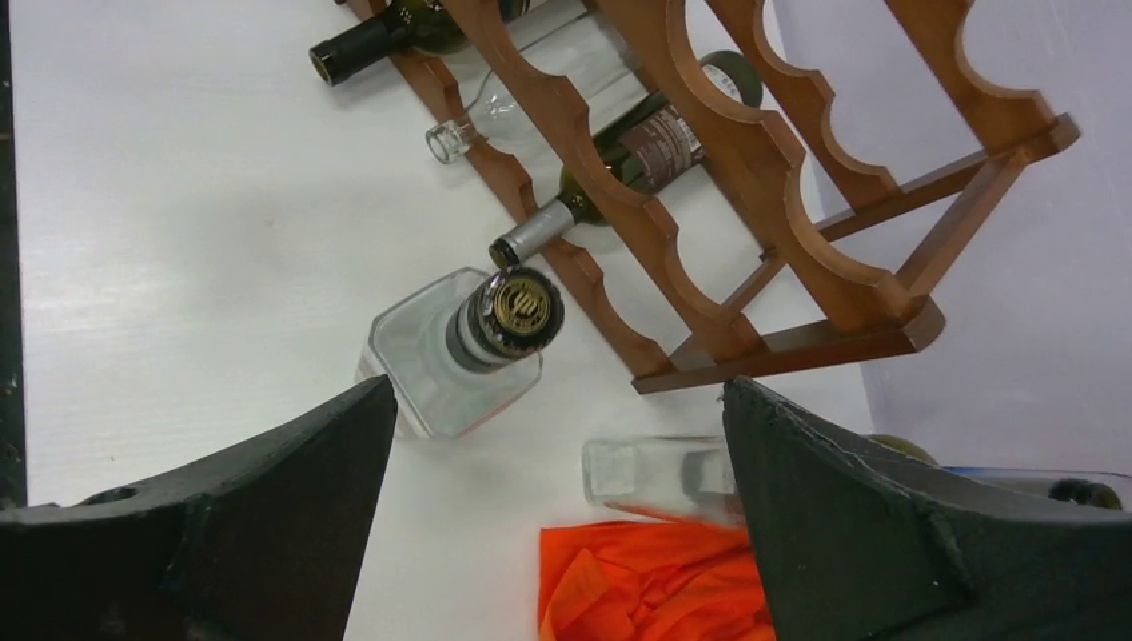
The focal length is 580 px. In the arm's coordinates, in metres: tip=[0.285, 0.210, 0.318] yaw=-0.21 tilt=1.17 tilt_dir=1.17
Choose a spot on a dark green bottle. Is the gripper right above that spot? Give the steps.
Dark green bottle: pixel (650, 147)
Going straight down, the gripper lands at: (453, 417)
Offset right in the image ≈ 0.173 m
Offset up in the image ≈ 0.227 m
Image right, in the arm's axes = (cos(yaw), sin(yaw)) = (cos(-0.21), sin(-0.21)) = (0.978, -0.208)
Image up, in the arm's axes = (-sin(yaw), cos(yaw)) = (0.208, 0.978)
Move = offset right × image right + offset up × image up = 0.173 × (0.978, -0.208) + 0.227 × (0.208, 0.978) = (0.216, 0.186) m
New position = tip + move = (0.285, 0.210) + (0.216, 0.186) = (0.501, 0.396) m
Distance to move = √(0.216² + 0.186²) = 0.285 m
Lined up (within 0.02 m)? 0.285 ≥ 0.02, so no
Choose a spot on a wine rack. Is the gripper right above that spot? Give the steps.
Wine rack: pixel (883, 321)
Going straight down, the gripper lands at: (453, 417)
Offset right in the image ≈ 0.196 m
Offset up in the image ≈ 0.049 m
Image right, in the arm's axes = (cos(yaw), sin(yaw)) = (cos(-0.21), sin(-0.21)) = (0.978, -0.208)
Image up, in the arm's axes = (-sin(yaw), cos(yaw)) = (0.208, 0.978)
Move = offset right × image right + offset up × image up = 0.196 × (0.978, -0.208) + 0.049 × (0.208, 0.978) = (0.202, 0.007) m
New position = tip + move = (0.285, 0.210) + (0.202, 0.007) = (0.487, 0.217) m
Distance to move = √(0.202² + 0.007²) = 0.202 m
Lined up (within 0.02 m)? 0.202 ≥ 0.02, so no
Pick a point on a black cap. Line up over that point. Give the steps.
Black cap: pixel (343, 54)
Going straight down, the gripper lands at: (453, 417)
Offset right in the image ≈ -0.059 m
Offset up in the image ≈ 0.274 m
Image right, in the arm's axes = (cos(yaw), sin(yaw)) = (cos(-0.21), sin(-0.21)) = (0.978, -0.208)
Image up, in the arm's axes = (-sin(yaw), cos(yaw)) = (0.208, 0.978)
Move = offset right × image right + offset up × image up = -0.059 × (0.978, -0.208) + 0.274 × (0.208, 0.978) = (-0.001, 0.280) m
New position = tip + move = (0.285, 0.210) + (-0.001, 0.280) = (0.284, 0.490) m
Distance to move = √((-0.001)² + 0.280²) = 0.280 m
Lined up already (within 0.02 m)? 0.280 ≥ 0.02, so no
